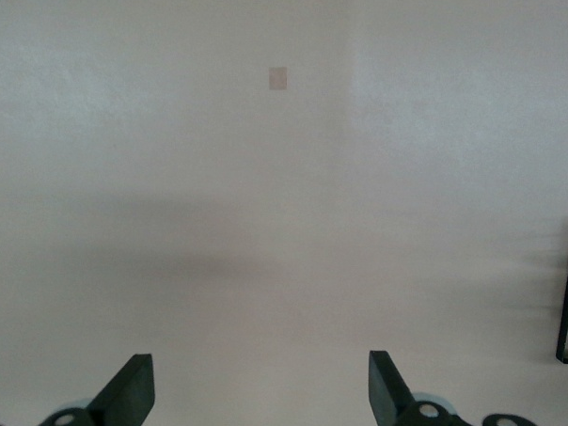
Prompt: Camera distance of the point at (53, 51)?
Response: approx. 51.0 cm

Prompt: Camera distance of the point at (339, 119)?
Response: approx. 50.8 cm

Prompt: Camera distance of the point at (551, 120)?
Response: approx. 49.5 cm

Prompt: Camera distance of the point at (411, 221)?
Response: approx. 52.6 cm

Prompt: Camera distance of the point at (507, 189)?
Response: approx. 51.2 cm

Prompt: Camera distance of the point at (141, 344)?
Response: approx. 57.7 cm

